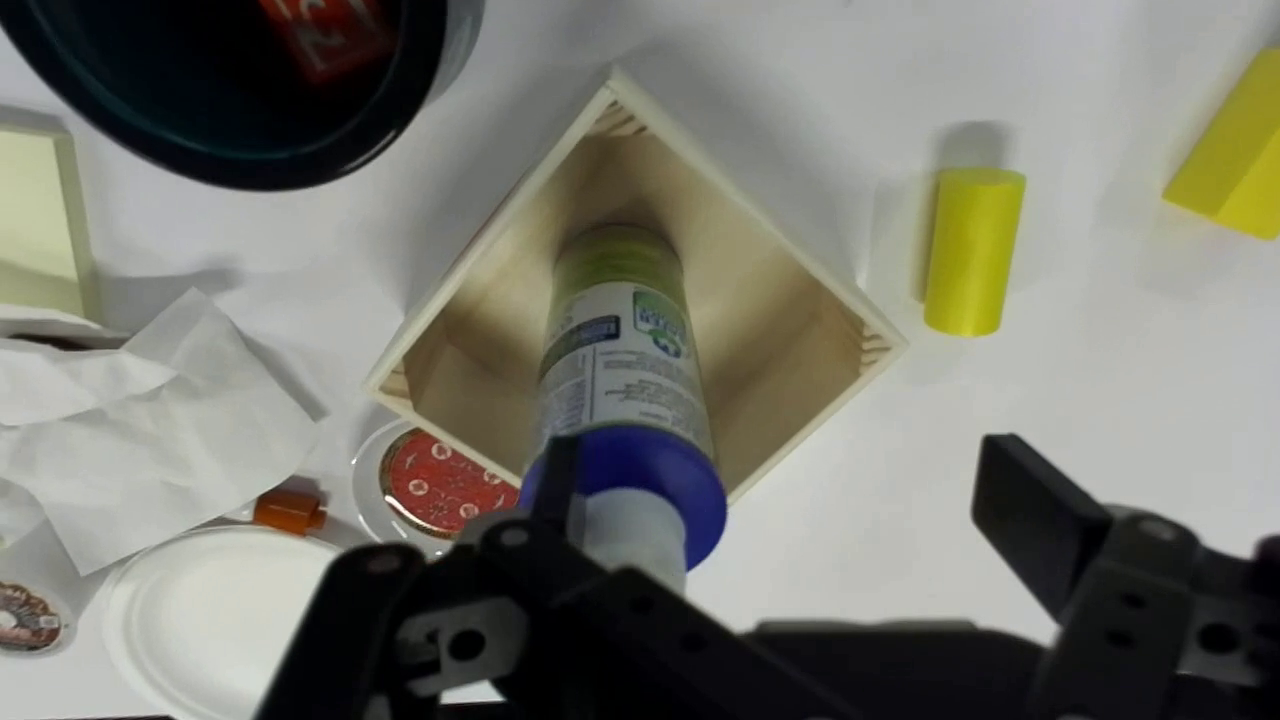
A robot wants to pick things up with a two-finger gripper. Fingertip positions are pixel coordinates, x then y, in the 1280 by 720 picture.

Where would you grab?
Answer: [[926, 343], [982, 132]]

